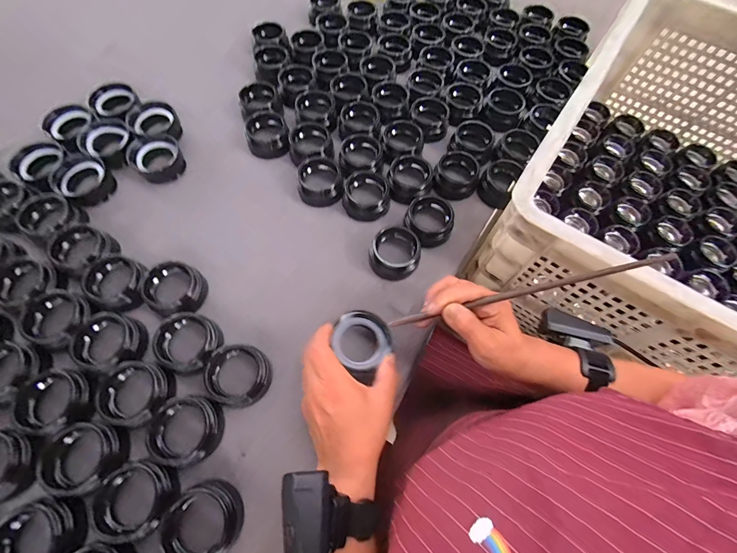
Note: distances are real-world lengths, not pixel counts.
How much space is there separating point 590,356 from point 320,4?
2.545 ft

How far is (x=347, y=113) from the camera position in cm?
53.6

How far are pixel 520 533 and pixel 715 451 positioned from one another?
0.386ft

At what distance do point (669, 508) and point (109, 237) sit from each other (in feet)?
1.929

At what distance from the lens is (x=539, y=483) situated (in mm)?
209

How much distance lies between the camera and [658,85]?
0.640 meters

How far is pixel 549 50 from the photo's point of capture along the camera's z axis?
63.1cm

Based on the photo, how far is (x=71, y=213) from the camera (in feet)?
1.470

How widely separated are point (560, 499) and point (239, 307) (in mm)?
370

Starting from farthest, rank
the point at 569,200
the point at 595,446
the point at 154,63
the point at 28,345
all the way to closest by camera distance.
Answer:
the point at 154,63 > the point at 569,200 > the point at 28,345 > the point at 595,446

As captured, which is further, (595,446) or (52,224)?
(52,224)

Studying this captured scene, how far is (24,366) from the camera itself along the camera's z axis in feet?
1.200

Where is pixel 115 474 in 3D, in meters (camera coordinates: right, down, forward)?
(-0.236, 0.184, 0.311)

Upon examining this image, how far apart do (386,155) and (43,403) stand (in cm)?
51.7

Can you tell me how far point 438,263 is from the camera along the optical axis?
0.456 m

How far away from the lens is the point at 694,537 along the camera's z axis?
15.6cm

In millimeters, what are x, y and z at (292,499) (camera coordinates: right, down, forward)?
(-58, 171, 255)

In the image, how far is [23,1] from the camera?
64.5cm

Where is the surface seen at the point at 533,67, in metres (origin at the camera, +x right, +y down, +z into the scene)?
(0.304, -0.385, 0.614)

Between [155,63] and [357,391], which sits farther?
[155,63]

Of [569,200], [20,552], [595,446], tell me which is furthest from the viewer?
[569,200]

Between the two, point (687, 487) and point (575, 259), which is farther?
point (575, 259)

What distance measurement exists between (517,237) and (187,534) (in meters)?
0.462
